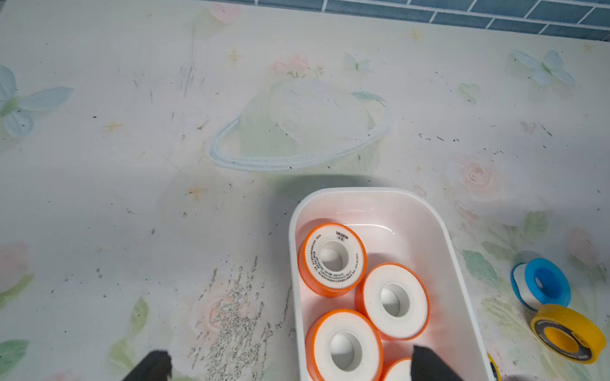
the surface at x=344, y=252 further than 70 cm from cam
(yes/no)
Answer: No
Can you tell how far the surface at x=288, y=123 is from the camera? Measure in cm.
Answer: Somewhere near 42.5 cm.
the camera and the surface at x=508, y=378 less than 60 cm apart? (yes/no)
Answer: Yes
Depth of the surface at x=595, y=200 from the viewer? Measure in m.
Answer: About 0.479 m from the camera.
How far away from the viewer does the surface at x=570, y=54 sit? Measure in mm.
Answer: The surface at x=570, y=54 sits about 636 mm away.
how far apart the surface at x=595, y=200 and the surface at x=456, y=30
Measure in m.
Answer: That's roughly 0.352 m.
